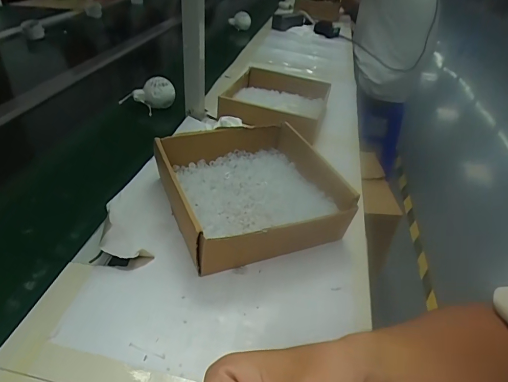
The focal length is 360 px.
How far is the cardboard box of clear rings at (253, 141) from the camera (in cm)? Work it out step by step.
Endpoints: (183, 239), (358, 192)
Real size ~ 24.7 cm
Apparent size = sqrt((358 - 183)**2 + (239 - 192)**2) = 181 px
Depth = focal length * real size / apparent size = 360 * 24.7 / 181 = 49.1 cm
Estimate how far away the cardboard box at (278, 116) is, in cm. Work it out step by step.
Endpoints: (218, 96), (320, 125)
Real size ~ 23.0 cm
Apparent size = sqrt((320 - 218)**2 + (125 - 96)**2) = 106 px
Depth = focal length * real size / apparent size = 360 * 23.0 / 106 = 78.1 cm
